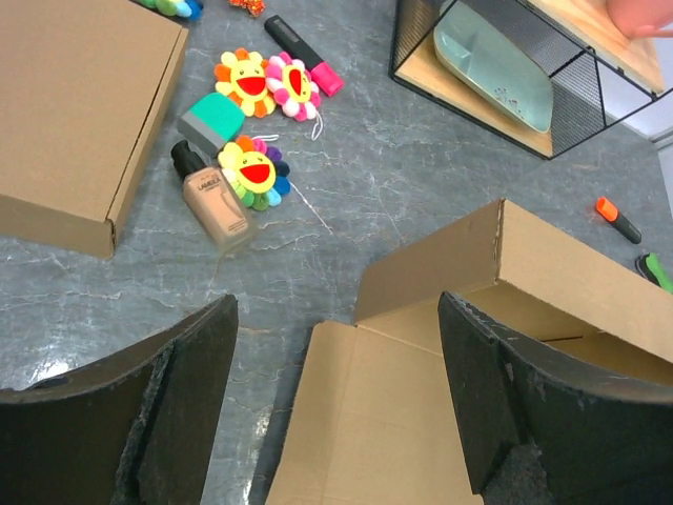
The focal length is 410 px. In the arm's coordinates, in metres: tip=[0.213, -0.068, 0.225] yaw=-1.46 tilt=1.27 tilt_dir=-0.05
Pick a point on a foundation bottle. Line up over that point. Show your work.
Foundation bottle: at (211, 199)
Spot straight below the gripper: (216, 361)
Error right in the image ≈ -0.022 m
Error up in the image ≈ 0.124 m
Image right, in the arm's axes = (cos(yaw), sin(yaw)) = (cos(-1.46), sin(-1.46)) = (0.111, -0.994)
Image up, in the arm's axes = (-sin(yaw), cos(yaw)) = (0.994, 0.111)
Move = error right × image right + error up × image up = -0.022 × (0.111, -0.994) + 0.124 × (0.994, 0.111) = (0.121, 0.036) m
Target = tip + move = (0.213, -0.068) + (0.121, 0.036) = (0.334, -0.032) m
Length of the move = √(0.121² + 0.036²) = 0.126 m
Already lined up (within 0.02 m)? 0.126 ≥ 0.02, so no
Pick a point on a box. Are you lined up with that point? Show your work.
Box: at (92, 71)
Spot straight below the gripper: (216, 361)
Error right in the image ≈ -0.120 m
Error up in the image ≈ 0.188 m
Image right, in the arm's axes = (cos(yaw), sin(yaw)) = (cos(-1.46), sin(-1.46)) = (0.111, -0.994)
Image up, in the arm's axes = (-sin(yaw), cos(yaw)) = (0.994, 0.111)
Move = error right × image right + error up × image up = -0.120 × (0.111, -0.994) + 0.188 × (0.994, 0.111) = (0.174, 0.140) m
Target = tip + move = (0.213, -0.068) + (0.174, 0.140) = (0.387, 0.072) m
Length of the move = √(0.174² + 0.140²) = 0.223 m
Lined up (within 0.02 m)? 0.223 ≥ 0.02, so no
